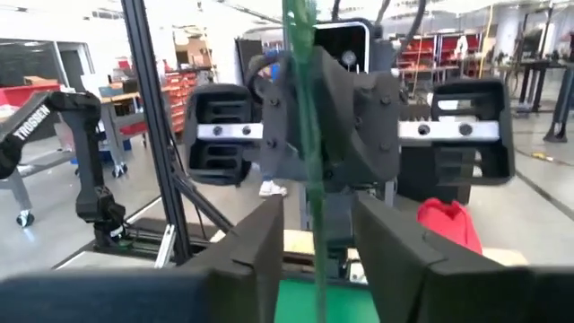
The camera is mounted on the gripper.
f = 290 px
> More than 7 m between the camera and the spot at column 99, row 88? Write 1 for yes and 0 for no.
0
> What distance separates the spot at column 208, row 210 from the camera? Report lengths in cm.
64.5
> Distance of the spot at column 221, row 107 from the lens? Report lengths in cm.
19.2
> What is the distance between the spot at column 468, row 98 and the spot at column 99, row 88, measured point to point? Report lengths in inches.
168.9
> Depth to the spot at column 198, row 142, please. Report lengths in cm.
18.4
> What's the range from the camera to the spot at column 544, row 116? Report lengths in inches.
187.3
